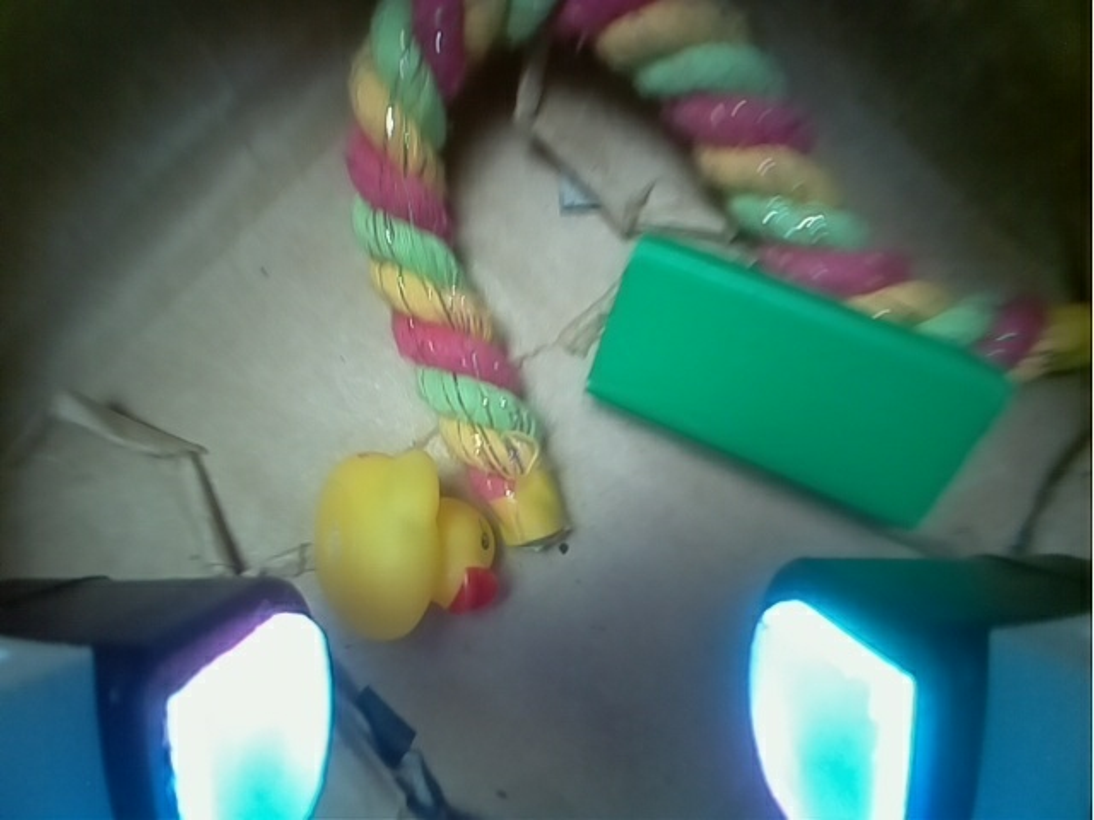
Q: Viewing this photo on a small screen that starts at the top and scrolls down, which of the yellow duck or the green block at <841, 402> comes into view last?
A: the yellow duck
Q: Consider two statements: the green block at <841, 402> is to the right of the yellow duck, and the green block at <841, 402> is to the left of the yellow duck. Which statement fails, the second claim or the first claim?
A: the second claim
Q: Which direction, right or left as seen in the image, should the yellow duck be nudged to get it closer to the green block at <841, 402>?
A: right
